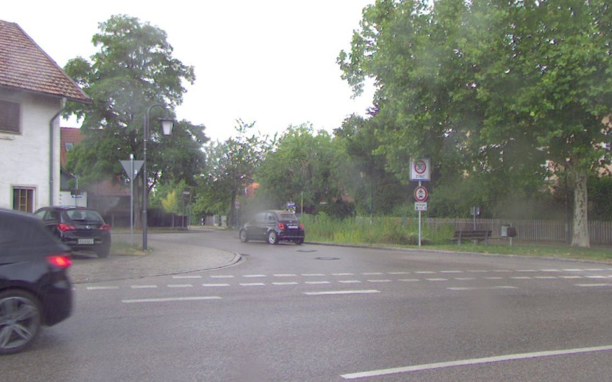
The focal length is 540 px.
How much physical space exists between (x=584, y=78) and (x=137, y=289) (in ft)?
44.3

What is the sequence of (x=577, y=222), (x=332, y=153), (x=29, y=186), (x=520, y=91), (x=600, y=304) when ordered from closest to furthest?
1. (x=600, y=304)
2. (x=520, y=91)
3. (x=29, y=186)
4. (x=577, y=222)
5. (x=332, y=153)

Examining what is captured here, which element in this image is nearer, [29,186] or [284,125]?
[29,186]

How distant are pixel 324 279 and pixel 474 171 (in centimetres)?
1682

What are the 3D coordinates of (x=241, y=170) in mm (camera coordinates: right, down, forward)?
(-5987, -1792, 49036)

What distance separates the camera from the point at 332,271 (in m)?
11.8

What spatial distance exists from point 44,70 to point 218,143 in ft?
85.4

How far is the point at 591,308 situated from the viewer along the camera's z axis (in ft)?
27.6

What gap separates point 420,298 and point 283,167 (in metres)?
47.0

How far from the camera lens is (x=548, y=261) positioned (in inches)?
596

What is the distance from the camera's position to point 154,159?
3613 cm

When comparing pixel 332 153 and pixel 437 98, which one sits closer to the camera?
pixel 437 98

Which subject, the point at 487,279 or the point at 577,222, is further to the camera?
the point at 577,222

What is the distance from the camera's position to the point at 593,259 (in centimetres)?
1585

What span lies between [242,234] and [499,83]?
13.0 meters

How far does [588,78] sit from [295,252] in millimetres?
9513

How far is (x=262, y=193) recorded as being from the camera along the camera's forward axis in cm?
5417

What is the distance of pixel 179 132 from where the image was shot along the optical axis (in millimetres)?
38730

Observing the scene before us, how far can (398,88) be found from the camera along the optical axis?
1810cm

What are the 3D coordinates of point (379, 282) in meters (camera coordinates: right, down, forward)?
(1.35, 1.65, 10.27)

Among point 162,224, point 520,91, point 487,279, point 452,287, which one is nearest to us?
point 452,287

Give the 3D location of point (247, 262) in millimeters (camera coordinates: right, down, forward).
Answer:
(-1471, 1701, 13282)

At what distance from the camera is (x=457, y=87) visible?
1742cm
